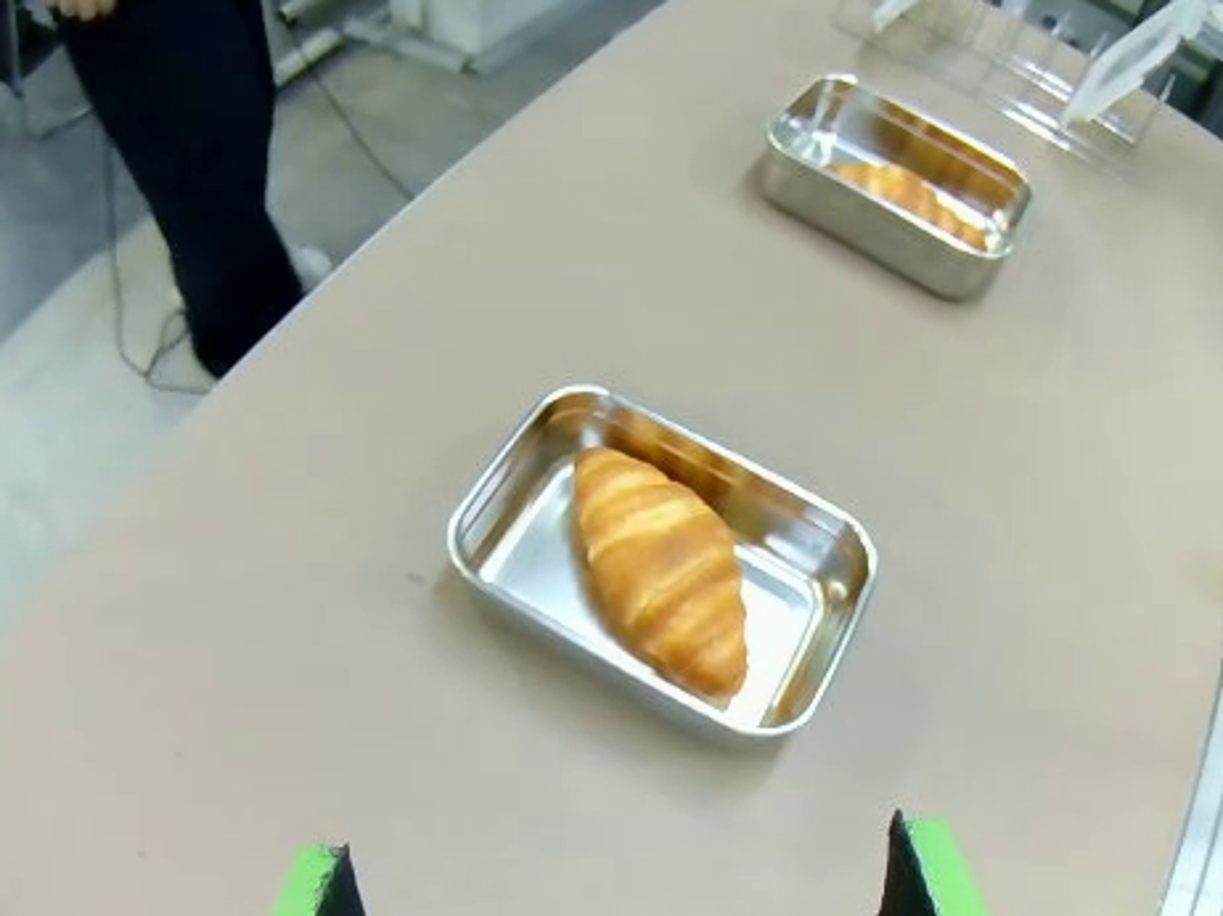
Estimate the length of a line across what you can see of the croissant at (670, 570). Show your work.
Real span ≈ 7.0 cm
Endpoints: (592, 589), (734, 556)
Apparent span = √((734 − 592)² + (589 − 556)²) = 146 px
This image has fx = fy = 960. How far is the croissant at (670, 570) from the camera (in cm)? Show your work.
Distance from the camera = focal length × real span ÷ apparent span = 960 × 7.0 ÷ 146 = 46.0 cm
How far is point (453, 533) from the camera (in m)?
0.435
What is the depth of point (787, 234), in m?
0.625
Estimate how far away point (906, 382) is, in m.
0.576
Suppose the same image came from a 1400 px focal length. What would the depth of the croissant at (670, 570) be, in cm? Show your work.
Distance from the camera = focal length × real span ÷ apparent span = 1400 × 7.0 ÷ 146 = 67.1 cm
